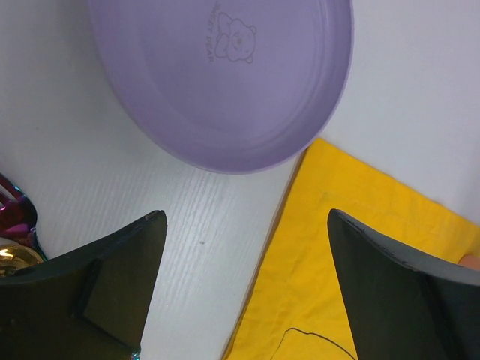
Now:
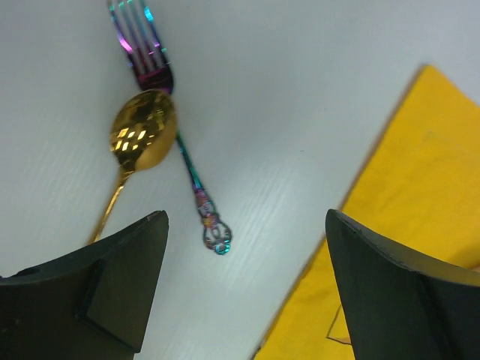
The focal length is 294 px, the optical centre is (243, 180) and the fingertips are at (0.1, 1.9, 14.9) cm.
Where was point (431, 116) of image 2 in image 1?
[324, 180]
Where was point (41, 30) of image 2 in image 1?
out of view
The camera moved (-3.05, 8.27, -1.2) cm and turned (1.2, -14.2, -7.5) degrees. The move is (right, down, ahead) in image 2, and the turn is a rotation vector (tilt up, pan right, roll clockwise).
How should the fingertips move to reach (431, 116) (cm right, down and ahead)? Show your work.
Same point in image 1: (324, 180)
Lens distortion: small
Without the rotation = (324, 180) rotated by (-1.2, 14.2, 7.5) degrees = (409, 203)
Shift in y = 203 - 116 = 87 px
Pixels from centre = 203 - 180 = 23 px
Depth = (focal length * move down - pixels from centre * move ahead) / shift = (294 * 8.27 - 23 * (-1.2)) / 87 = (2431.38 - (-27.6)) / 87 = 2458.98 / 87 = 28.3 cm
Right of the camera ~ 18.3 cm
Down from the camera ~ -6.2 cm
Offset = (right, down, depth) - fingertips = (18.3, -6.2, 28.3) - (0.1, 1.9, 14.9) = (18.2, -8.1, 13.4) cm
Between the fingers? no
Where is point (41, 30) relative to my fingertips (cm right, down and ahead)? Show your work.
Same point in image 1: out of view, so can't triangulate
Estimated depth ~ 18.7 cm
Right of the camera ~ -13.1 cm
Down from the camera ~ -9.7 cm
Offset = (right, down, depth) - fingertips = (-13.1, -9.7, 18.7) - (0.1, 1.9, 14.9) = (-13.2, -11.6, 3.8) cm
Between the fingers? no
